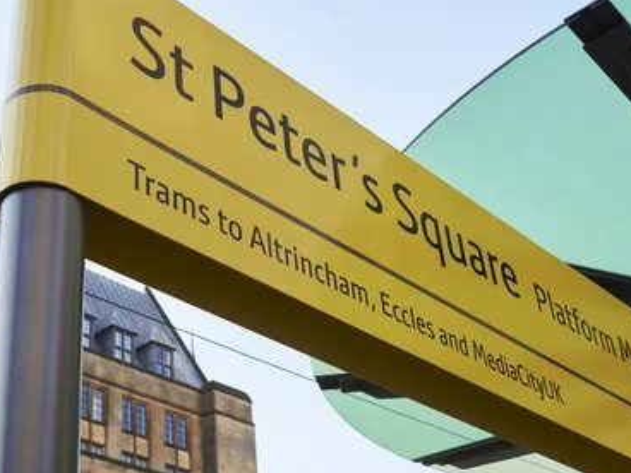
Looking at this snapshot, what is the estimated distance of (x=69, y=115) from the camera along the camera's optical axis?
217cm

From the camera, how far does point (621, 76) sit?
411 cm

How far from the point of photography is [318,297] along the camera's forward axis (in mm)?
2534

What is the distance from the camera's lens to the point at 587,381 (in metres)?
3.48

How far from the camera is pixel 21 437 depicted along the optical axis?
5.84 ft

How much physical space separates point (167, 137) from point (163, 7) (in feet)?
1.32

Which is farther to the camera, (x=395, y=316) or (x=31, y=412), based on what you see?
(x=395, y=316)

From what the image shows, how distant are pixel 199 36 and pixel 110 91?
0.42 meters

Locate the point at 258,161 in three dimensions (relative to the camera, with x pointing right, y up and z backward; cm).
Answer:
(-14, 18, -257)

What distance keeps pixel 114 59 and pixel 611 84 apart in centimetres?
318

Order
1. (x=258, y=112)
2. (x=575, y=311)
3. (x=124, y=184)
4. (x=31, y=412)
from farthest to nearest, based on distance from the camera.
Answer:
(x=575, y=311) → (x=258, y=112) → (x=124, y=184) → (x=31, y=412)

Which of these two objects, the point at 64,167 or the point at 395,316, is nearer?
the point at 64,167

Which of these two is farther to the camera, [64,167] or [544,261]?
[544,261]

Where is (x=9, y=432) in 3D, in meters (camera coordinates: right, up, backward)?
(-0.51, -0.33, -1.78)

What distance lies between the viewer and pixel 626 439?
141 inches

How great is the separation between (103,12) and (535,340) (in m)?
1.72

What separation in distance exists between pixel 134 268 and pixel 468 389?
1071mm

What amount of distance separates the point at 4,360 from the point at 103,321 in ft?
175

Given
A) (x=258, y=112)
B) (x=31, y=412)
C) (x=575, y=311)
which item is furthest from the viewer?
(x=575, y=311)

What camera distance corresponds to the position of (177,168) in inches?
92.3

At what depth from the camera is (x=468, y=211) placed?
3.40 m

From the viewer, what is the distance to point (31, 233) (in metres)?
2.01

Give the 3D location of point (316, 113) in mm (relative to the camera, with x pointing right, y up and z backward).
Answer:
(3, 339, -2885)
